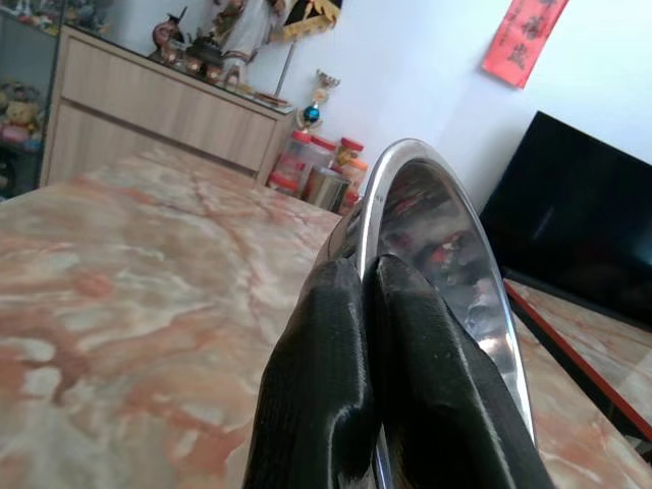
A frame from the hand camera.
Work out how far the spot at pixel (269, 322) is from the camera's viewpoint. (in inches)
Depth: 18.3 in.
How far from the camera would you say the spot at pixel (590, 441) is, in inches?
Depth: 20.0 in.
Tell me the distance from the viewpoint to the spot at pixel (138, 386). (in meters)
Roughly 0.312 m.
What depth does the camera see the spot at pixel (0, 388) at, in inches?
That's 10.6 in.
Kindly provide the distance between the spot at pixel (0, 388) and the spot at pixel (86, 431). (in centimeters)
6.4 cm
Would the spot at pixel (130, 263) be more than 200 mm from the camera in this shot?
Yes
